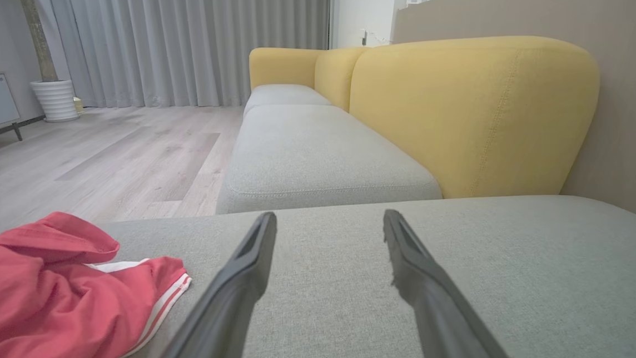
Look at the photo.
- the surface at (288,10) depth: 130.9 in
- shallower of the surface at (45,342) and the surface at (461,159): the surface at (45,342)
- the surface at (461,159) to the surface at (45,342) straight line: 30.0 in
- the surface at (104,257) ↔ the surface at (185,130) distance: 94.1 in
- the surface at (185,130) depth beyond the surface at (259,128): 54.6 in
